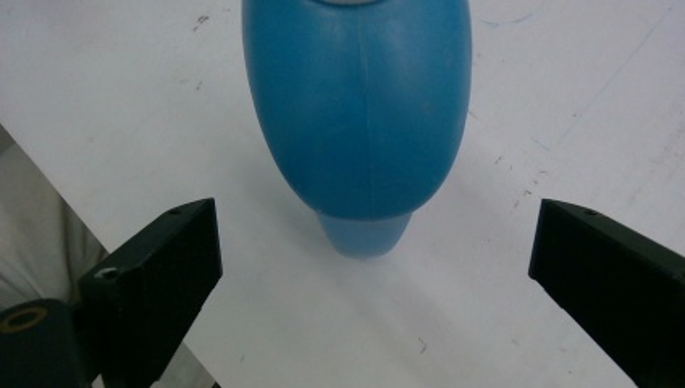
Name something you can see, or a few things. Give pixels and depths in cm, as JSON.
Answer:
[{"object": "bottle", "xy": [361, 122], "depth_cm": 7.1}]

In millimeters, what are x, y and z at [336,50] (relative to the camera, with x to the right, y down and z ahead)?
(-1, -27, 67)

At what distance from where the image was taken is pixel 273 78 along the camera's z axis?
7.4 cm

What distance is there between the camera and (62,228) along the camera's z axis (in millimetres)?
403

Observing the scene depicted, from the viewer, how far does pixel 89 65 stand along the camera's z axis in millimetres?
271

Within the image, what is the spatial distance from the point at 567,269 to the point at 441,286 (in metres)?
0.138

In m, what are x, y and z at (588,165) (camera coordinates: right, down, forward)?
(0.162, -0.018, 0.229)

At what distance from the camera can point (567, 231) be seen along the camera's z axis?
8.3 cm

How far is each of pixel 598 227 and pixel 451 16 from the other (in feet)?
0.181

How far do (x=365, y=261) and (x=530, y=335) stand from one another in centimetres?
10.6

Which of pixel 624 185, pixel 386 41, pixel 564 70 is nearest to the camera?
pixel 386 41

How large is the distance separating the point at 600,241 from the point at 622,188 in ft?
0.640

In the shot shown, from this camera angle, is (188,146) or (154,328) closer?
(154,328)

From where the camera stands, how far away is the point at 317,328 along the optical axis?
0.705 ft

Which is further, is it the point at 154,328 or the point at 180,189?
the point at 180,189

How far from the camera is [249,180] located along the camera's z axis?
0.241m

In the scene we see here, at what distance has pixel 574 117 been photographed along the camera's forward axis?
0.778 ft

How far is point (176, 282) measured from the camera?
2.98 inches
